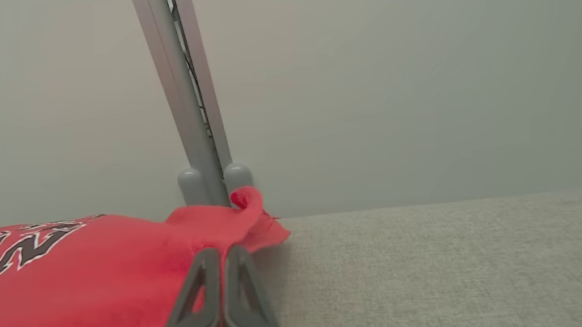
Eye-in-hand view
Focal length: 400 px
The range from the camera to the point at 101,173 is 570 millimeters.
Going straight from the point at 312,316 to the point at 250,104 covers 365 millimeters.
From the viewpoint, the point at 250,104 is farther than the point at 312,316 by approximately 330 millimeters.
